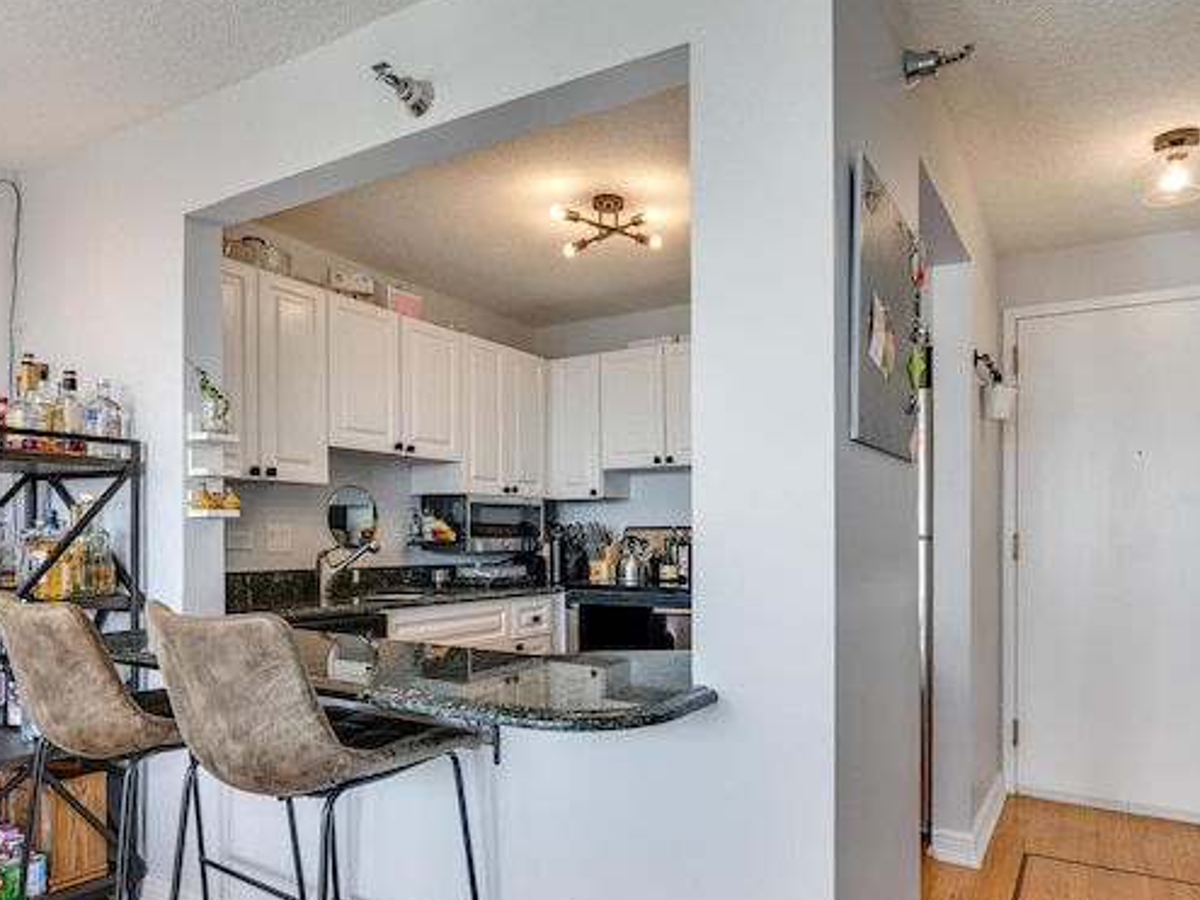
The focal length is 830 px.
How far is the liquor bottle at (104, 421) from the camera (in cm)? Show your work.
Edges: (104, 377), (103, 455)
Physical span ≈ 22.8 cm
Apparent span = √((104 − 103)² + (455 − 377)²) = 78 px
Depth = focal length × physical span ÷ apparent span = 830 × 22.8 ÷ 78 = 242.6 cm
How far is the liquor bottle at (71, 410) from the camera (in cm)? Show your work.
Edges: (67, 369), (74, 452)
Physical span ≈ 24.5 cm
Apparent span = √((74 − 67)² + (452 − 369)²) = 83 px
Depth = focal length × physical span ÷ apparent span = 830 × 24.5 ÷ 83 = 245.0 cm
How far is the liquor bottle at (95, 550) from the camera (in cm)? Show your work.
Edges: (91, 493), (101, 596)
Physical span ≈ 30.8 cm
Apparent span = √((101 − 91)² + (596 − 493)²) = 103 px
Depth = focal length × physical span ÷ apparent span = 830 × 30.8 ÷ 103 = 248.2 cm
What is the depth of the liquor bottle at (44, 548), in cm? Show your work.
Edges: (48, 508), (57, 600)
Physical span ≈ 26.6 cm
Apparent span = √((57 − 48)² + (600 − 508)²) = 92 px
Depth = focal length × physical span ÷ apparent span = 830 × 26.6 ÷ 92 = 240.0 cm
